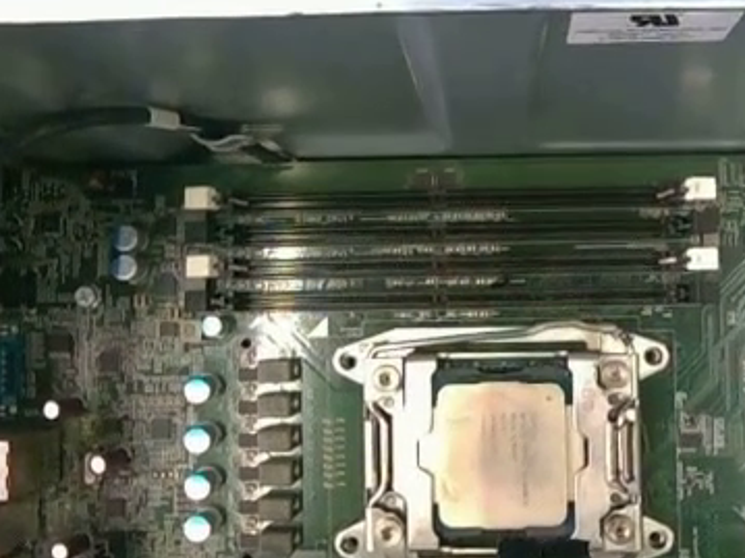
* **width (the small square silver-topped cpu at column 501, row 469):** 41 millimeters
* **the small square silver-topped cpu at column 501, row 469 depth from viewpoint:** 245 millimeters
